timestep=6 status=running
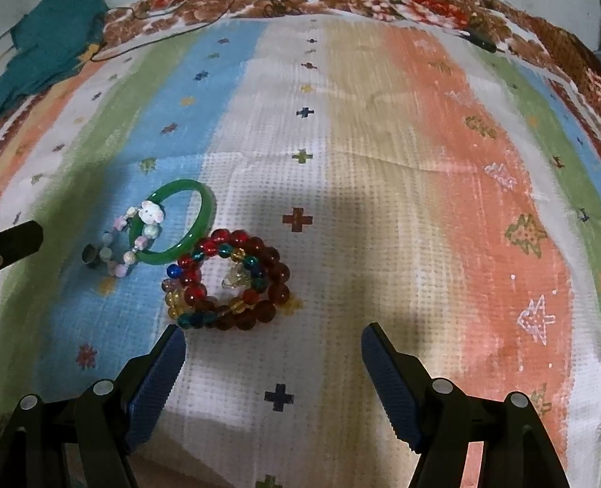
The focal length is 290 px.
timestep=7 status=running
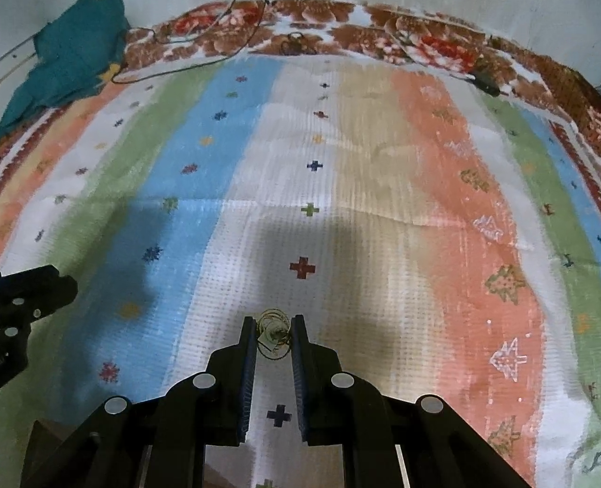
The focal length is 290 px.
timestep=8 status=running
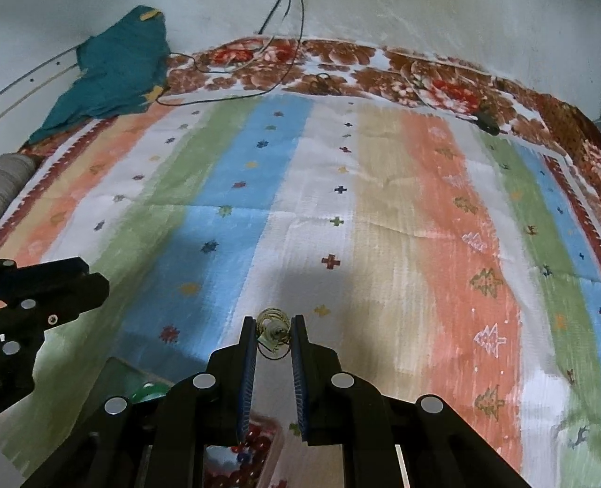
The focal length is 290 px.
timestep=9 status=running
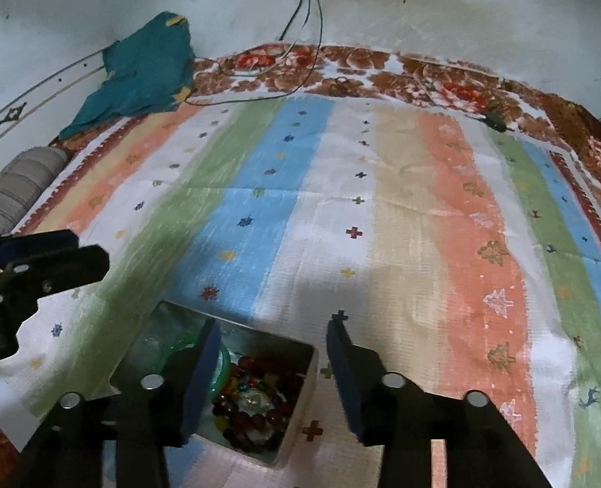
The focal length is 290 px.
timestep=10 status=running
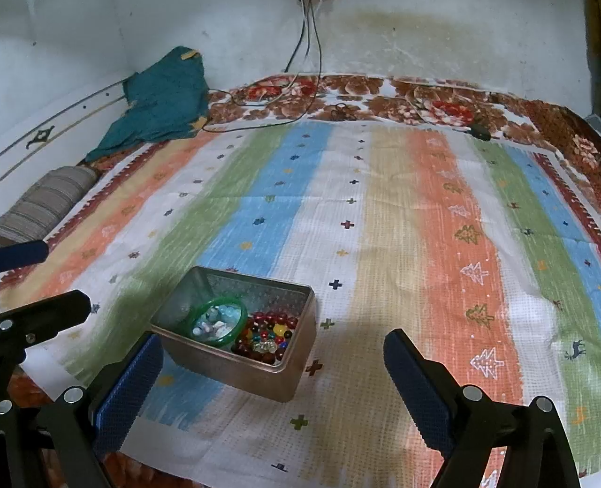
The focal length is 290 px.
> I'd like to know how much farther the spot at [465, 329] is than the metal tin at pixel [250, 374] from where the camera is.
60 mm
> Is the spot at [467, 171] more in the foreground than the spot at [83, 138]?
yes
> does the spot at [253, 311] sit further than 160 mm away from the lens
yes
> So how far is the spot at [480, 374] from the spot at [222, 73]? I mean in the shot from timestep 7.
575 mm
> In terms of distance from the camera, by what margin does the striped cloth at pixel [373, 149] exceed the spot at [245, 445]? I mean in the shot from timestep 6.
97 mm
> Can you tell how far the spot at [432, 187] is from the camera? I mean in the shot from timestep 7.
281 mm
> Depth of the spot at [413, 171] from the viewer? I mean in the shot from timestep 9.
435 mm
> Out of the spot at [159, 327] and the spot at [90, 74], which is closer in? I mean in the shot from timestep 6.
the spot at [159, 327]
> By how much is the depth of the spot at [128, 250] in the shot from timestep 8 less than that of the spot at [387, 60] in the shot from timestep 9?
424 mm
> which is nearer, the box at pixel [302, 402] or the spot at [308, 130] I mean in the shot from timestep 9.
the box at pixel [302, 402]
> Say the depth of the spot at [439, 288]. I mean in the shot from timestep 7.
219 mm
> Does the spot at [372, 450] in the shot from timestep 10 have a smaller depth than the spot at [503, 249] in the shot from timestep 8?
yes
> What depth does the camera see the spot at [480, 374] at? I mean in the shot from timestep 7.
179 mm
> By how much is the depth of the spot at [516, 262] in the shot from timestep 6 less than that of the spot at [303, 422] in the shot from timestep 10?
41 mm
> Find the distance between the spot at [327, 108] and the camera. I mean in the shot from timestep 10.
858 mm
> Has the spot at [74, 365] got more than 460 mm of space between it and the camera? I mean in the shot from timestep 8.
no
